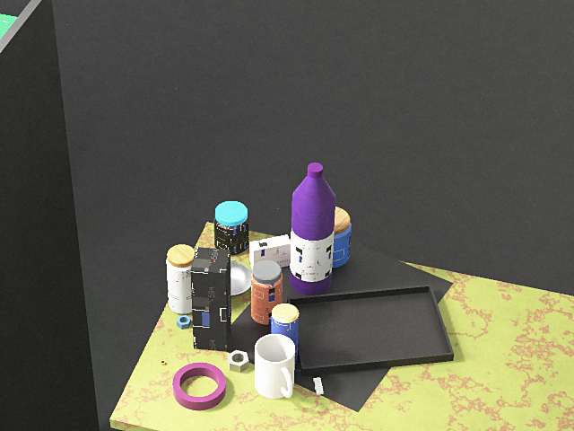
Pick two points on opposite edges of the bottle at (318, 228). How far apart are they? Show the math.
Real size ≈ 8.6 cm
Endpoints: (292, 228), (334, 229)
Size in pixels = sqrt((334 - 292)^2 + (229 - 228)^2) = 42 px
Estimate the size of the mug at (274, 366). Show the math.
Real size ≈ 12.3 cm
Endpoints: (274, 334), (274, 398)
Size in pixels = 398 - 334 = 64 px
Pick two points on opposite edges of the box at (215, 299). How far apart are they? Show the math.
Real size ≈ 7.6 cm
Endpoints: (192, 299), (230, 299)
Size in pixels = 230 - 192 = 38 px
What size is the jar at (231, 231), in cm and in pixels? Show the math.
Real size ≈ 11.5 cm
Endpoints: (231, 201), (231, 254)
Size in pixels = 254 - 201 = 53 px
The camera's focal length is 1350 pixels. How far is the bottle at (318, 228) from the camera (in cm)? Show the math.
Depth = focal length * real size / size in pixels = 1350 * 8.6 / 42 = 276.4 cm
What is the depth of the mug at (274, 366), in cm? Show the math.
Depth = focal length * real size / size in pixels = 1350 * 12.3 / 64 = 259.5 cm
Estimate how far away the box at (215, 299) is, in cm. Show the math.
Depth = focal length * real size / size in pixels = 1350 * 7.6 / 38 = 270.0 cm
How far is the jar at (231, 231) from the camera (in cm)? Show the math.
Depth = focal length * real size / size in pixels = 1350 * 11.5 / 53 = 292.9 cm
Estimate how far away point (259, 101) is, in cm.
480.0
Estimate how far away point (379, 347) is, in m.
2.737
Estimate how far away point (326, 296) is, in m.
2.822
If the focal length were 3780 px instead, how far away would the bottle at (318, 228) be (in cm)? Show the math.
Depth = focal length * real size / size in pixels = 3780 * 8.6 / 42 = 774.0 cm
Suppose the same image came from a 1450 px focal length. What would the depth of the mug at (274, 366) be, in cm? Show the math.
Depth = focal length * real size / size in pixels = 1450 * 12.3 / 64 = 278.7 cm
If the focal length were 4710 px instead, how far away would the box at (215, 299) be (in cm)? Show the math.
Depth = focal length * real size / size in pixels = 4710 * 7.6 / 38 = 942.0 cm
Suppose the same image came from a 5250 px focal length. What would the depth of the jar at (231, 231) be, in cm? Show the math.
Depth = focal length * real size / size in pixels = 5250 * 11.5 / 53 = 1139.2 cm
